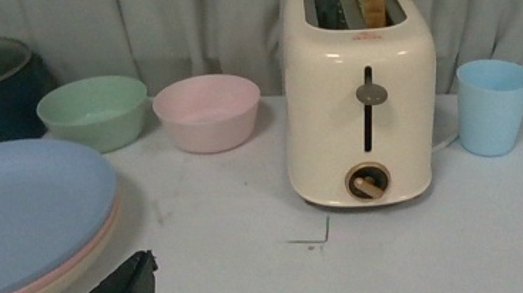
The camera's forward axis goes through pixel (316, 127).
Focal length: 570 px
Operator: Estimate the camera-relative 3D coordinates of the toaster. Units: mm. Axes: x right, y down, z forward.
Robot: (33, -34, 446)
